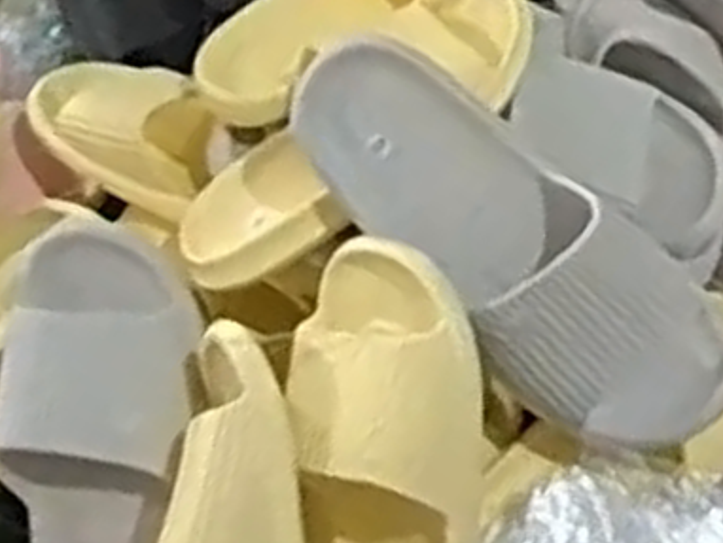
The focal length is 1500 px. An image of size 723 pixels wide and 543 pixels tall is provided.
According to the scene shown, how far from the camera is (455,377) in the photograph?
0.75 meters

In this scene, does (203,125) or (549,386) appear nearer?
(549,386)

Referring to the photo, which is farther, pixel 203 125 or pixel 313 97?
pixel 203 125

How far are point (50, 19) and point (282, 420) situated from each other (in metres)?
0.51

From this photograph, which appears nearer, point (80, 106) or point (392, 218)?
point (392, 218)

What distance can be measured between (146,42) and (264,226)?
10.53 inches

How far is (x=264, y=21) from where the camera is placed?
920 millimetres

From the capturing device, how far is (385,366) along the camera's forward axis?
0.76 metres

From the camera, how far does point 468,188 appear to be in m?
0.80

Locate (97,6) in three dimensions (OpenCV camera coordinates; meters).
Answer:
(-0.191, -0.191, 1.097)

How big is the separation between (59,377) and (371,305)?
0.560 ft

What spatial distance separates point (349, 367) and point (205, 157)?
202 millimetres

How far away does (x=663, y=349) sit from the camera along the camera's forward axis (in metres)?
0.80

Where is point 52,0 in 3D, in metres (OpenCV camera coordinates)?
(-0.234, -0.205, 1.151)

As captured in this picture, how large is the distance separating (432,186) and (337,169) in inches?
2.06

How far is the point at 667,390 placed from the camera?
0.81 metres

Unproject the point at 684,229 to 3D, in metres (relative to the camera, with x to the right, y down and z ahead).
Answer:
(0.185, -0.024, 0.856)

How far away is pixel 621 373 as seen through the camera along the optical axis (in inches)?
31.72

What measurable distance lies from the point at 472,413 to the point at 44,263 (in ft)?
0.86

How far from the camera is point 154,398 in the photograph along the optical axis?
2.690ft

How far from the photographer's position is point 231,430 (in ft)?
2.46
